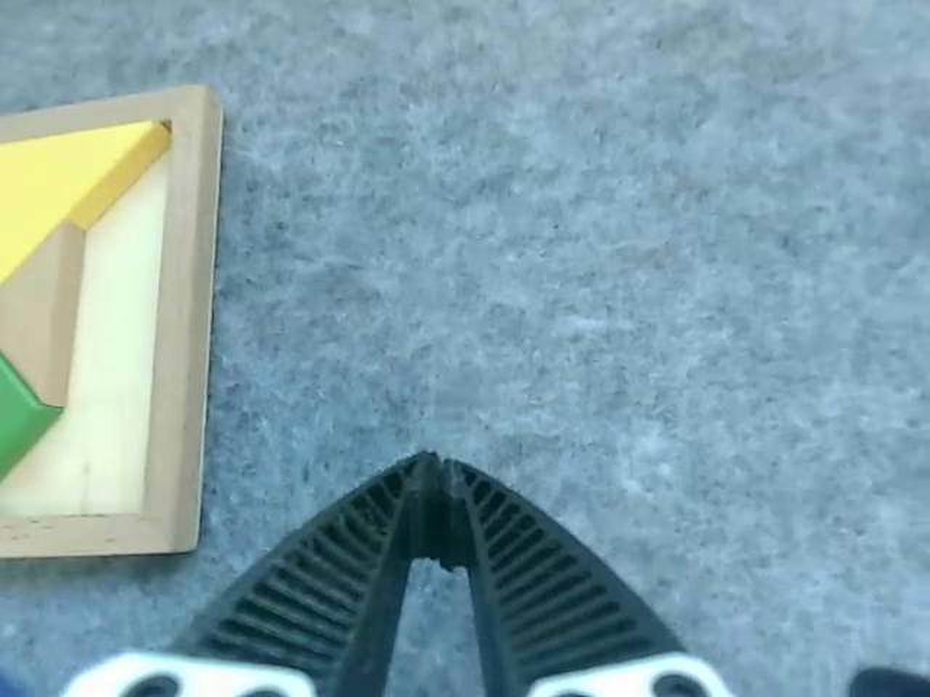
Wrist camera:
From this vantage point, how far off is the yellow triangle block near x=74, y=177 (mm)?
It's roughly 172 mm from the lens.

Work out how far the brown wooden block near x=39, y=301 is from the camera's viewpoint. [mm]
Roughly 165 mm.

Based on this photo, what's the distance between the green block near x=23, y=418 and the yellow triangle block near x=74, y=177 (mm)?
Approximately 64 mm.

